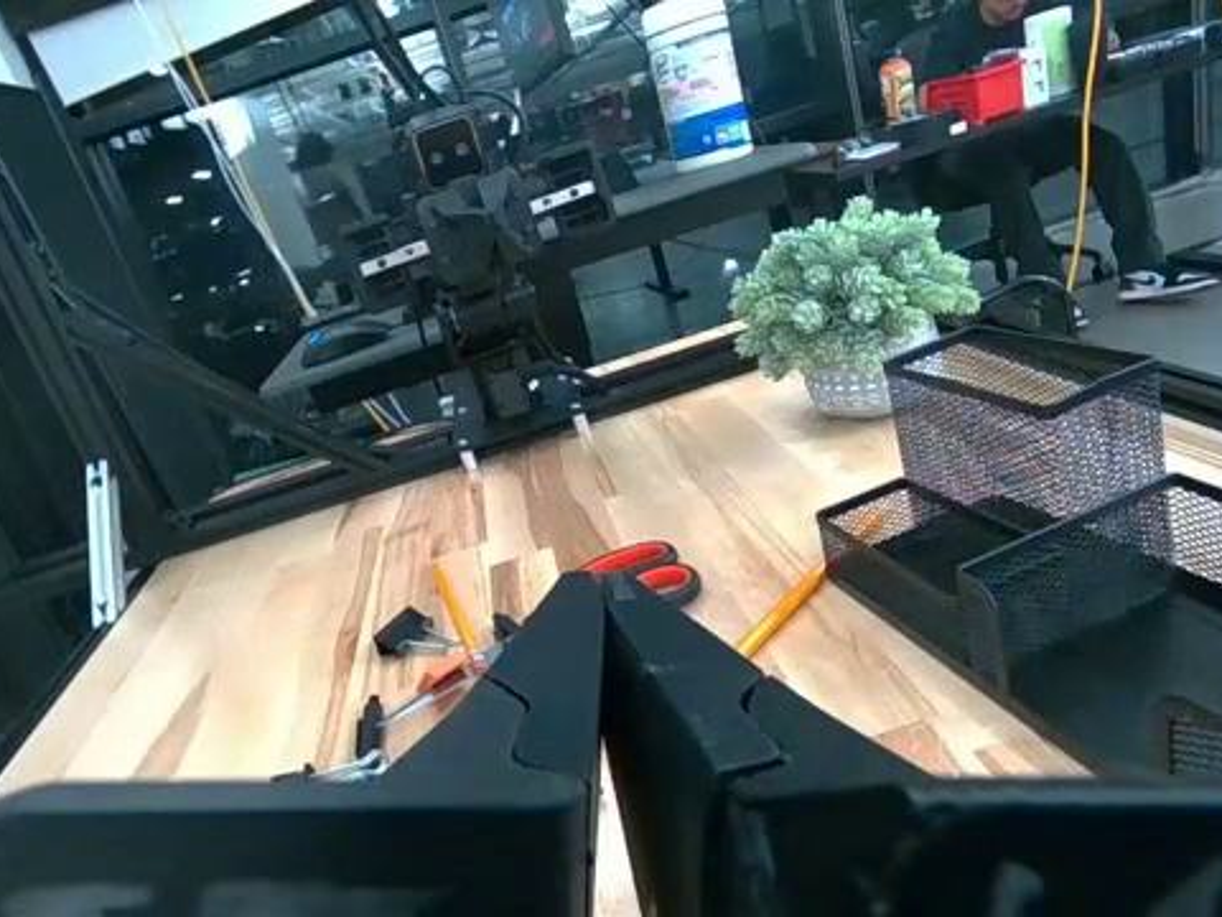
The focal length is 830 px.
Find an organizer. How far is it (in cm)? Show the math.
Position in the image: (1027, 411)
Endpoints: (897, 427), (1159, 427)
Size in pixels = 1159 - 897 = 262 px
Physical size ~ 10.5 cm
Depth = focal length * physical size / size in pixels = 830 * 10.5 / 262 = 33.3 cm
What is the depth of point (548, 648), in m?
0.081
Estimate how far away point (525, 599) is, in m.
0.493
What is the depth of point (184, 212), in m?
3.016
